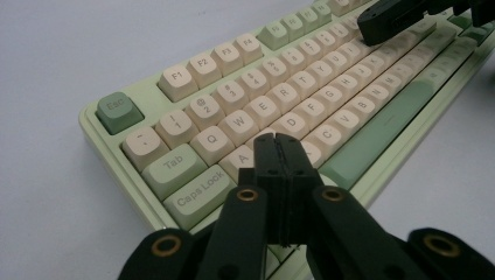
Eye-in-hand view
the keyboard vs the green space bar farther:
keyboard
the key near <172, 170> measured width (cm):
1.7
